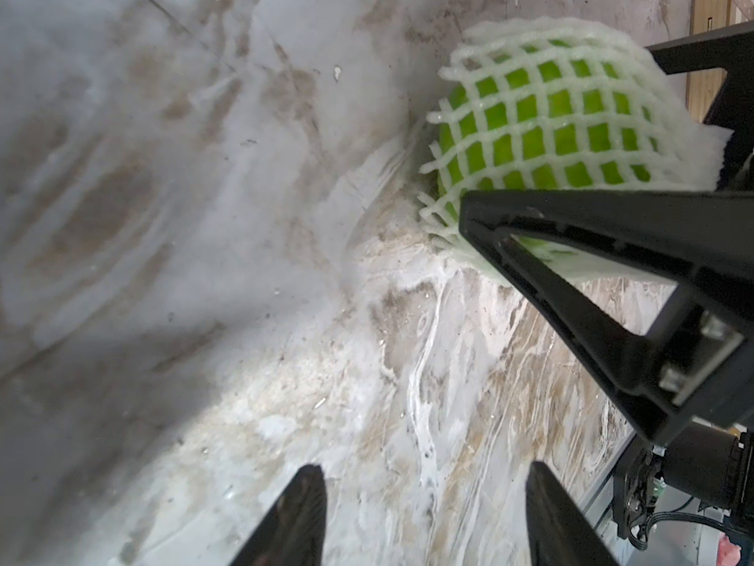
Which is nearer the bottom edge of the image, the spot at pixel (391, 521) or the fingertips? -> the spot at pixel (391, 521)
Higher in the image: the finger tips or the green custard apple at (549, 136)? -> the green custard apple at (549, 136)
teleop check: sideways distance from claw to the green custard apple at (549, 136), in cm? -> right by 3.6 cm
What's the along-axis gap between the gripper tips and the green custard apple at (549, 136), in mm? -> 64 mm
